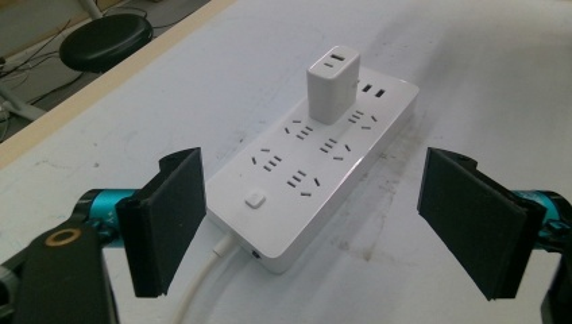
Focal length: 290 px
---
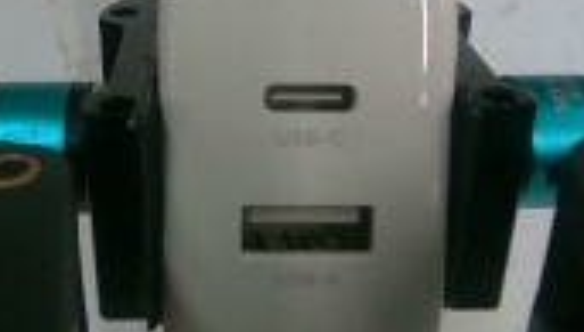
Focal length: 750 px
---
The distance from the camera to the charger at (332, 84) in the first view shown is twenty-three centimetres.
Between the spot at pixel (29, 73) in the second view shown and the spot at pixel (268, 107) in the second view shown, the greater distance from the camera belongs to the spot at pixel (29, 73) in the second view shown.
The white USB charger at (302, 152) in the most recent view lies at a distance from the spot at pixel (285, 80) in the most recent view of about one centimetre.
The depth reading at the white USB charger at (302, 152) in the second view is nine centimetres.
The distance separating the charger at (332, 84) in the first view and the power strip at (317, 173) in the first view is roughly seven centimetres.
